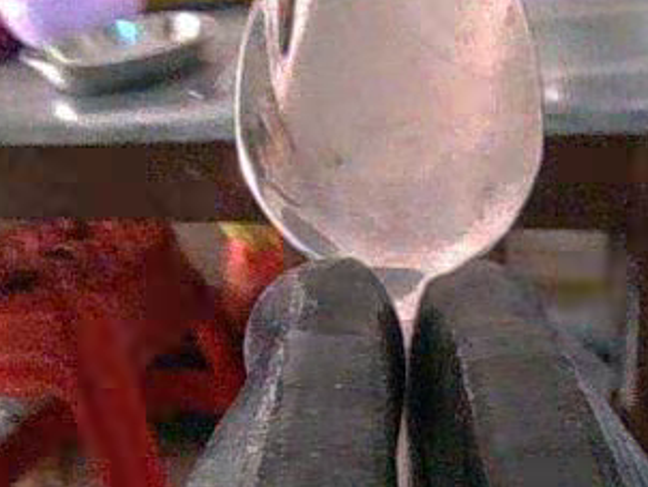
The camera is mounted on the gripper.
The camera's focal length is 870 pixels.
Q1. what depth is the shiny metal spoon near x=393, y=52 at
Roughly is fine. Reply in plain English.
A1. The estimated depth of the shiny metal spoon near x=393, y=52 from the camera is 12 cm.

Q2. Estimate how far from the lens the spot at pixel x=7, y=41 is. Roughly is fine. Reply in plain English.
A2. The range from the camera to the spot at pixel x=7, y=41 is 85 cm.

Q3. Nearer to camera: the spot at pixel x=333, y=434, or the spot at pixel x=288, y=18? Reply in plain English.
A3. Of the spot at pixel x=288, y=18 and the spot at pixel x=333, y=434, the one nearer the lens is the spot at pixel x=333, y=434.

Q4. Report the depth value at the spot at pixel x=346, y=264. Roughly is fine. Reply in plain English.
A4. The spot at pixel x=346, y=264 appears at a camera distance of 9 cm.

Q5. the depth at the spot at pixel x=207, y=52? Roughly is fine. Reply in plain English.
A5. The image puts the spot at pixel x=207, y=52 at a depth of 75 cm.

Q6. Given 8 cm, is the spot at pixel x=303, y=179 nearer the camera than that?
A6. no

